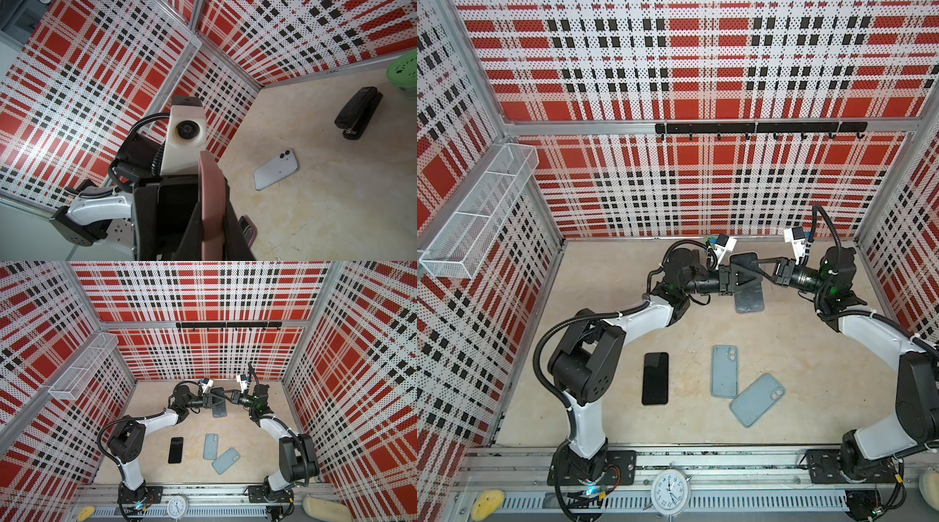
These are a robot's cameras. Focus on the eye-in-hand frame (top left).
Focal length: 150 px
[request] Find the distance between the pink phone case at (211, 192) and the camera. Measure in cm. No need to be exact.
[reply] Roughly 8 cm.
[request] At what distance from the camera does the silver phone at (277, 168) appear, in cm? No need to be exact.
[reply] Roughly 43 cm.
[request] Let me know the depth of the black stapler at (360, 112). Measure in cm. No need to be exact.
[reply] Roughly 29 cm.
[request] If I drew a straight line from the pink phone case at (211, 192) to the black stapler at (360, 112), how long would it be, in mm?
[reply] Roughly 370 mm.
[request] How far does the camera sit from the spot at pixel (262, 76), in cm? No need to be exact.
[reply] Roughly 76 cm.
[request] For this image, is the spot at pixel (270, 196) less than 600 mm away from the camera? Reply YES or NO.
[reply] YES.
